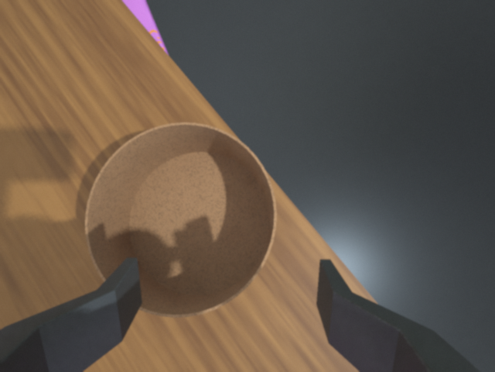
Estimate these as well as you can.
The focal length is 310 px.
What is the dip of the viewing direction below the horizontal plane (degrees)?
79
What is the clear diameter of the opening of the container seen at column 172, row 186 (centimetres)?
10.6
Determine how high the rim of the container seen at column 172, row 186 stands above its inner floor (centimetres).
5.0
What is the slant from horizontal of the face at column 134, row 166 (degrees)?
88
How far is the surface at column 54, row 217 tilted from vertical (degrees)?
90
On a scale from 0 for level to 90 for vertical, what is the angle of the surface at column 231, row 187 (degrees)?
0
